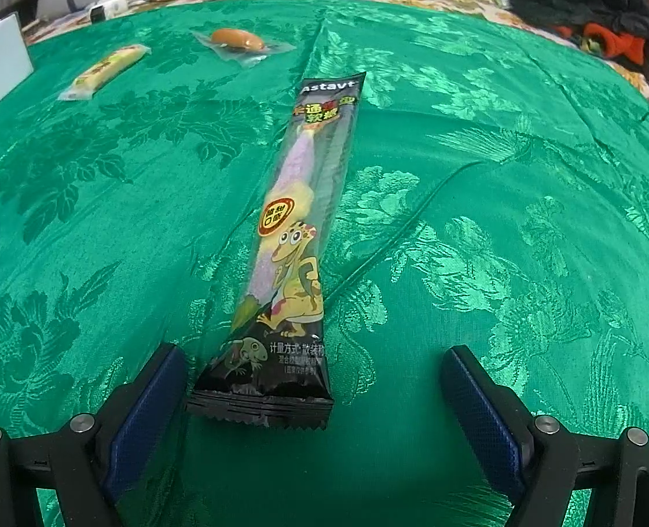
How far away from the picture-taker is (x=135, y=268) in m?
0.14

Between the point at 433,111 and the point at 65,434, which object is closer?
the point at 65,434

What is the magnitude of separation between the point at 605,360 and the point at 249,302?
150 mm

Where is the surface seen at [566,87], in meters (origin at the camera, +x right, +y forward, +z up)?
(0.259, 0.280, 0.183)

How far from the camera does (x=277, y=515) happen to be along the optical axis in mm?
89

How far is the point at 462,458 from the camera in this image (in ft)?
0.33

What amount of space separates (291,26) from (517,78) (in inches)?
9.44

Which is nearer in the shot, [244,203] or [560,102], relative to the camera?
[244,203]

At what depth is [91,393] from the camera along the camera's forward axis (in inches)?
4.16

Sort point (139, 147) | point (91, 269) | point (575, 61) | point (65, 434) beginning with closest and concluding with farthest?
point (65, 434), point (91, 269), point (139, 147), point (575, 61)

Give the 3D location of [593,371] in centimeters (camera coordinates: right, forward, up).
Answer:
(11.4, 11.5, -4.6)

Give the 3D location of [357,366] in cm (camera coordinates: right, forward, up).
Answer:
(1.1, 11.9, -3.5)

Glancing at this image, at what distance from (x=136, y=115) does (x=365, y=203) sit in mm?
181

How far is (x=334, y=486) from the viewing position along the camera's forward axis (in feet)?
0.31

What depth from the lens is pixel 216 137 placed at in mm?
195

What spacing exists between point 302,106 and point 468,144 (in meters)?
0.10

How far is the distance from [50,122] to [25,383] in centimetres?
23.7

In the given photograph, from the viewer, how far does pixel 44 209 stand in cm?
16.0

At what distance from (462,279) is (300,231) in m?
0.07

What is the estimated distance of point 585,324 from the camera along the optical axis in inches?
5.00

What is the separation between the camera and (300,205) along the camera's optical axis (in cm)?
13.5

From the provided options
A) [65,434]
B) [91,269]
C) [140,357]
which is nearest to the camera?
[65,434]

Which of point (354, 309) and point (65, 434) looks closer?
point (65, 434)
